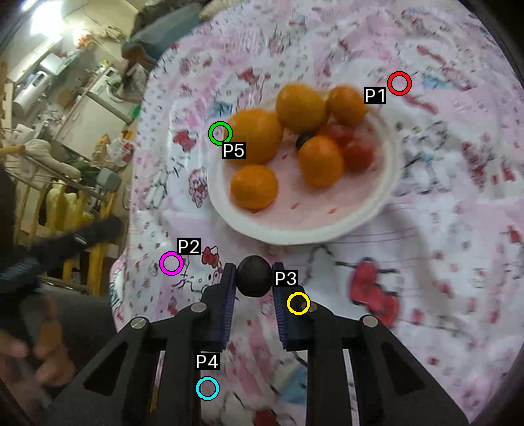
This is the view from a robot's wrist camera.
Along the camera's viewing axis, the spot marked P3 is 3.3 inches out.
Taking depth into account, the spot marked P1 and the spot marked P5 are 9.8 inches apart.
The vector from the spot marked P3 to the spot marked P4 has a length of 6.0 inches.
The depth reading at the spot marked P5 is 10.0 inches.
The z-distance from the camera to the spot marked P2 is 8.6 inches.
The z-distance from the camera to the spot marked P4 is 5.5 inches.
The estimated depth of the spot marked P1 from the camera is 6.2 inches.
